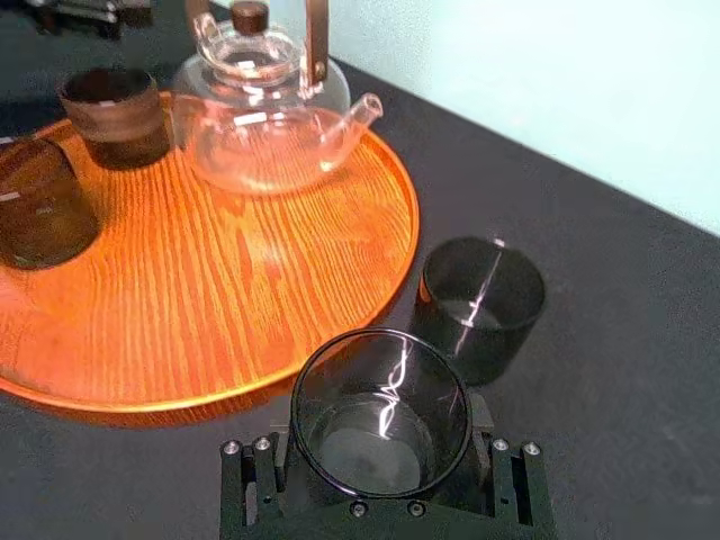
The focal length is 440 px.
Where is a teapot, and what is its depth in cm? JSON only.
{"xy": [266, 120], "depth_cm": 30.6}
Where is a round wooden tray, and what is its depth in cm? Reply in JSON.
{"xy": [206, 291], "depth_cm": 28.8}
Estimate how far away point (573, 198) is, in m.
0.38
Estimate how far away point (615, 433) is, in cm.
23.8
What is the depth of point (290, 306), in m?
0.28
